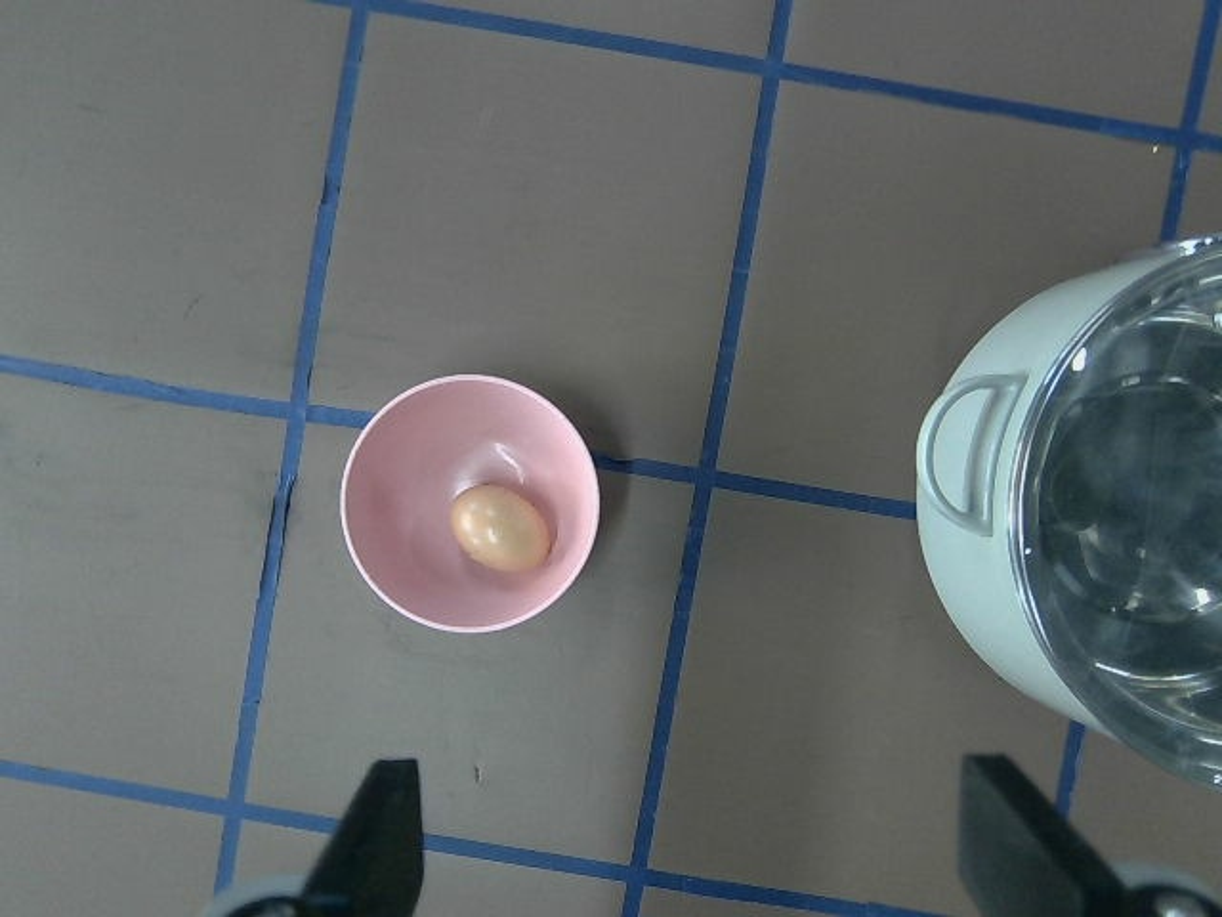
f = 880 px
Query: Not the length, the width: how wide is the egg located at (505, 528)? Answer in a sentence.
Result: That'd be about 5.8 cm.
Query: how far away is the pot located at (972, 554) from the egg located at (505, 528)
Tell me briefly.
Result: 23.7 cm
